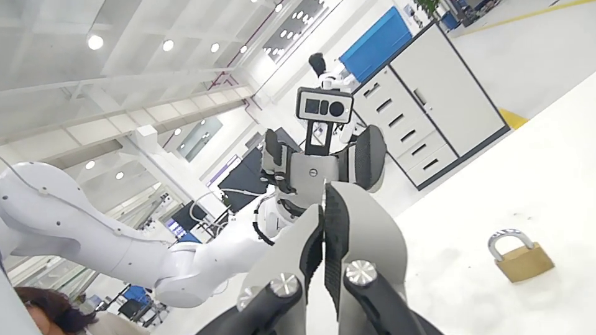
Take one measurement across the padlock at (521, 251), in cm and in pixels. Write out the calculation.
Real size ≈ 4.3 cm
Opposite edges: (496, 265), (538, 243)
Size in pixels = √((538 - 496)² + (265 - 243)²) = 47 px
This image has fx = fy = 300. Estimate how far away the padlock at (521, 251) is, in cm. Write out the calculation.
Distance from the camera = focal length × real size / size in pixels = 300 × 4.3 / 47 = 27.4 cm
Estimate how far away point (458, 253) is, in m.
0.398
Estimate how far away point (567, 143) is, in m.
0.389
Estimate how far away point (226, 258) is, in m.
0.463
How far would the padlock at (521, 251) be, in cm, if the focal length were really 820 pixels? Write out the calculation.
Distance from the camera = focal length × real size / size in pixels = 820 × 4.3 / 47 = 75.0 cm
